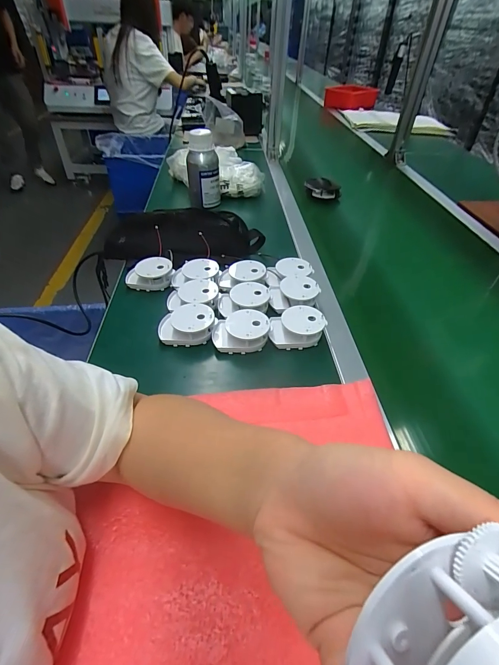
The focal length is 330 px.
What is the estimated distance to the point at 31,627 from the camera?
19.7cm

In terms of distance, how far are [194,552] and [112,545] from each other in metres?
0.074

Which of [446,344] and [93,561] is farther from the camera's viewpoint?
[446,344]

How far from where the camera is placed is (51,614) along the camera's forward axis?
211 mm

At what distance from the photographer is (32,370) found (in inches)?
9.25

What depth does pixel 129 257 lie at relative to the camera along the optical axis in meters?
0.685

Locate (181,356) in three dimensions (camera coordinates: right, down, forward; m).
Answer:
(-0.100, 0.035, 0.493)

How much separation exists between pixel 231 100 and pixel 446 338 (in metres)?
1.302

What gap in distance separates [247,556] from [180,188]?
98.9 centimetres

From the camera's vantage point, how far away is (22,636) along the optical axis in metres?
0.192

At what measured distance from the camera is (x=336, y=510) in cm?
12.7

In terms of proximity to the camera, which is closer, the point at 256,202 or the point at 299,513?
the point at 299,513

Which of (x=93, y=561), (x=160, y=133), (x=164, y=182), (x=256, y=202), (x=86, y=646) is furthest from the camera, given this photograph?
(x=160, y=133)

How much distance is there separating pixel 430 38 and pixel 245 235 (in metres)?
0.896

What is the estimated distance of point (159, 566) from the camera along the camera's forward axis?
283 mm

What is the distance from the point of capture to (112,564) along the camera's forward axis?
0.284m

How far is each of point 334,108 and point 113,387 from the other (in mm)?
2267

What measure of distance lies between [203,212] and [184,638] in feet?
2.028

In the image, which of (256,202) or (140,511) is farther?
(256,202)

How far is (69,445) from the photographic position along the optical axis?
9.97 inches

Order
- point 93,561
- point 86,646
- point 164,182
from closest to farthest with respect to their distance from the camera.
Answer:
point 86,646, point 93,561, point 164,182

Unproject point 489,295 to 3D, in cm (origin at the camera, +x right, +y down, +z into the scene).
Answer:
(60.7, -9.4, 84.7)

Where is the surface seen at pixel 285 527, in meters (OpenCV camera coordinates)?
(0.015, 0.082, 0.142)
